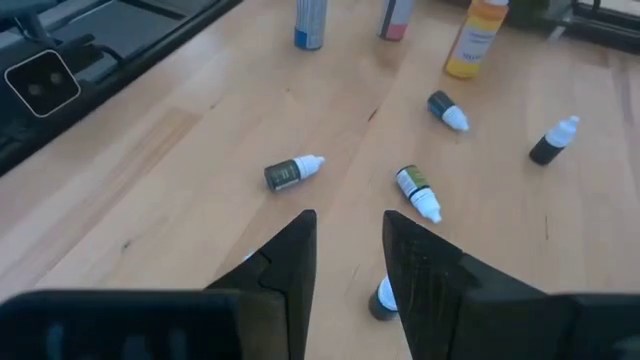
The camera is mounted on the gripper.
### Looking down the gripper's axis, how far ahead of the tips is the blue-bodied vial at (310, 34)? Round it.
Only counting the approach direction, the blue-bodied vial at (310, 34) is forward of the fingertip plane by 29 centimetres.

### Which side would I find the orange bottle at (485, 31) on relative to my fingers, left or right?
To center on the orange bottle at (485, 31), the arm must translate right.

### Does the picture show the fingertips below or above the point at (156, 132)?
In the picture, the fingertips are below the point at (156, 132).

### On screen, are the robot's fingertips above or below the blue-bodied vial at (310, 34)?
The robot's fingertips appear below the blue-bodied vial at (310, 34) in the image.

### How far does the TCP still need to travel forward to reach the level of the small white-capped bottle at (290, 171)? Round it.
The axial distance from the jaws to the small white-capped bottle at (290, 171) is 14 centimetres.

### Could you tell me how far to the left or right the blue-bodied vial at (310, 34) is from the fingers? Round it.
I need to move sideways to line up with the blue-bodied vial at (310, 34), and the move is 2 centimetres left.

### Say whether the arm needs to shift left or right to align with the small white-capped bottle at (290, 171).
The small white-capped bottle at (290, 171) lies to the gripper's left.

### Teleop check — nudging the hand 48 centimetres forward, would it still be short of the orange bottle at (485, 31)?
no

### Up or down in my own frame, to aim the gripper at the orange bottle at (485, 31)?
In the end effector's frame, pointing straight at the orange bottle at (485, 31) requires the gripper to move up.

